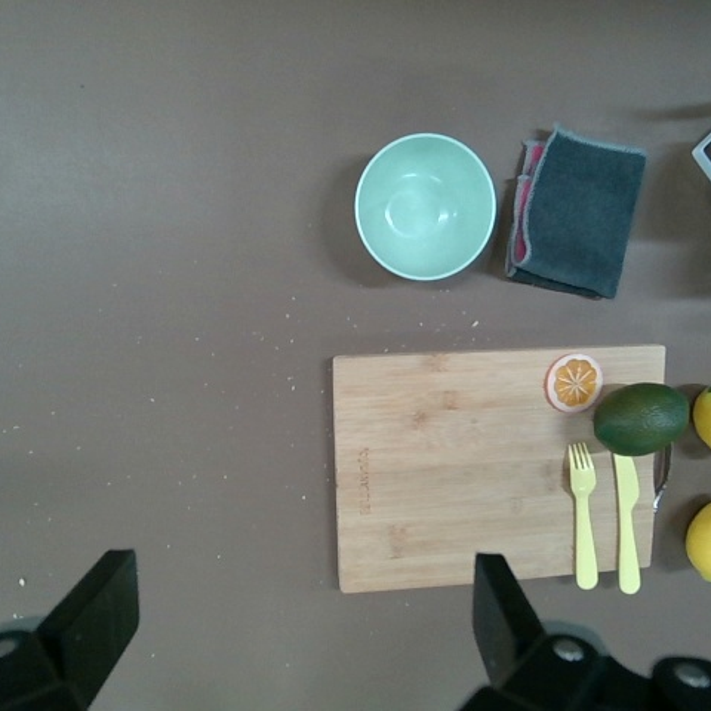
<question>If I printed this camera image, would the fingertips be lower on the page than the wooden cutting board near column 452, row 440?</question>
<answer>yes</answer>
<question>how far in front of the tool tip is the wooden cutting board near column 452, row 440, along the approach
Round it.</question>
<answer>15in</answer>
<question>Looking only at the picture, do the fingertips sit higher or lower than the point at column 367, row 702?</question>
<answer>higher</answer>
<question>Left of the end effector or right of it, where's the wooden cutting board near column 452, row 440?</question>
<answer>right</answer>
